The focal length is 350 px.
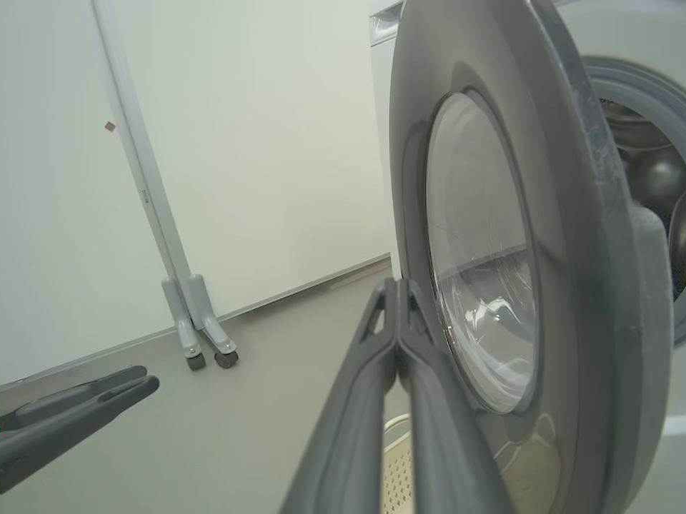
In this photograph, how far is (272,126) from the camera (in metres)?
1.059

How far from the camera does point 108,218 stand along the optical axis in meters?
0.966

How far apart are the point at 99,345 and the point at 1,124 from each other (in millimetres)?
587

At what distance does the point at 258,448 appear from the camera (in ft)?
2.393

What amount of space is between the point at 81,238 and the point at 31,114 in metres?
0.304

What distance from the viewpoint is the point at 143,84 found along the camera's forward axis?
92.7 centimetres

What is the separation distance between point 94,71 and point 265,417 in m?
0.915

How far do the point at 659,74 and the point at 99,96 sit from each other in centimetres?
109.8

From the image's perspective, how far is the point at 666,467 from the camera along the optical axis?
1.053 ft

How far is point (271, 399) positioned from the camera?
0.856 metres

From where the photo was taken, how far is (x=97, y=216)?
3.147ft

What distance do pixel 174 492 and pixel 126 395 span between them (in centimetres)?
22.5

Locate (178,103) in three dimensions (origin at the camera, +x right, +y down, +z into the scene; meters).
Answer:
(-0.431, -0.403, 0.963)

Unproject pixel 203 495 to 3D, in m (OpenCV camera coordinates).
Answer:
(-0.252, 0.433, 0.658)

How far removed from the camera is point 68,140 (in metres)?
0.903

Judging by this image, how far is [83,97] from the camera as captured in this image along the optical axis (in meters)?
0.891

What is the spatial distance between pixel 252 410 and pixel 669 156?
2.807 ft

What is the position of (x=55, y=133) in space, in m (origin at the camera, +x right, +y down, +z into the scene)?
(-0.686, -0.297, 0.890)
